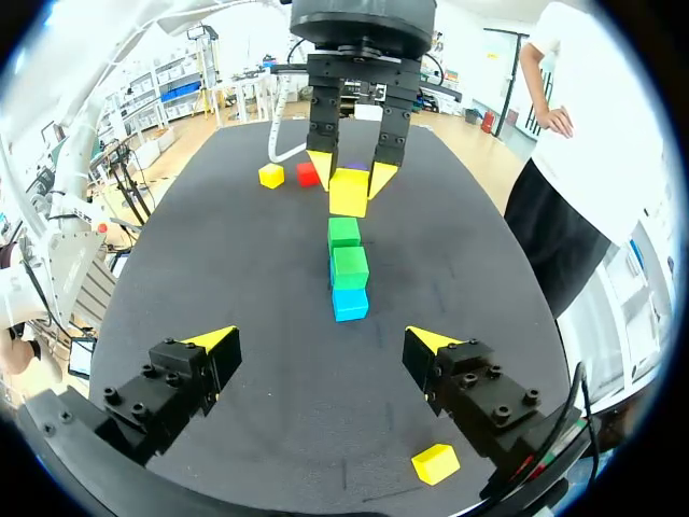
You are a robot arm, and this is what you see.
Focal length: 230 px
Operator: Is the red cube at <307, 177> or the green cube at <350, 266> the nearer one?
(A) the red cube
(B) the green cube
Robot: B
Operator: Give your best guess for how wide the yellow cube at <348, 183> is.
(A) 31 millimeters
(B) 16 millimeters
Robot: A
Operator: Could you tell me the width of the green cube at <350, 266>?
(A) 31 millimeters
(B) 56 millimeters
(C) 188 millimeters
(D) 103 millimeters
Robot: A
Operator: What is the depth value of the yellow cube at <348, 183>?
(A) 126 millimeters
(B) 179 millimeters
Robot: B
